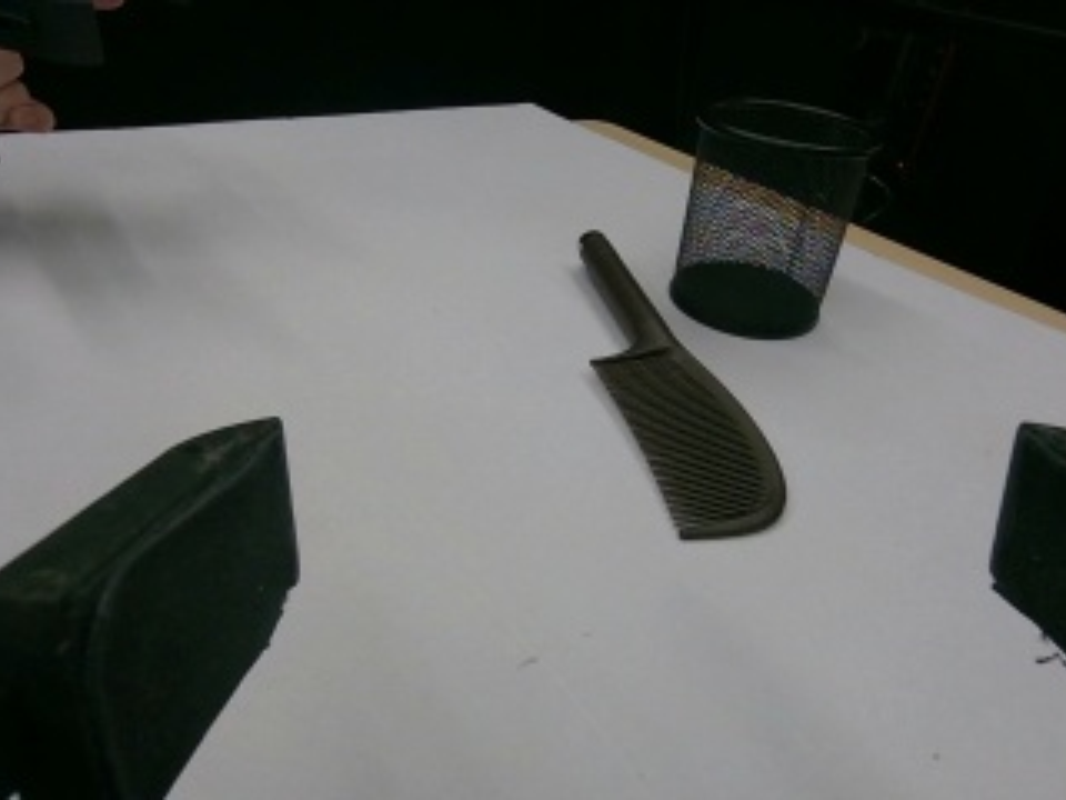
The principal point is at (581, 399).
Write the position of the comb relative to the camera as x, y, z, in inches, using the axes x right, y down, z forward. (2.0, 0.9, 10.8)
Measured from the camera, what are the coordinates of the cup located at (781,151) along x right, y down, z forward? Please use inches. (3.4, -4.3, 12.5)
